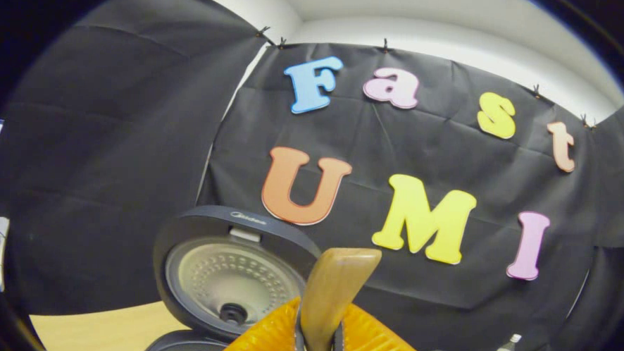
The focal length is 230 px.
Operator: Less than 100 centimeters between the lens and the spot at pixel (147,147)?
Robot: Yes
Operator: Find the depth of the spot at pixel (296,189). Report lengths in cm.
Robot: Around 84.1 centimeters.
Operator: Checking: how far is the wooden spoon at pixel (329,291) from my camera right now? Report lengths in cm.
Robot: Roughly 8.7 centimeters from the viewpoint.
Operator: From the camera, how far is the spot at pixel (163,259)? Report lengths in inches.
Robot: That's 7.9 inches.
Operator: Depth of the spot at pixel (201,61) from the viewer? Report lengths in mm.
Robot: Estimated at 739 millimeters.
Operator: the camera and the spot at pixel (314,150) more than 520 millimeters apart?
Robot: Yes
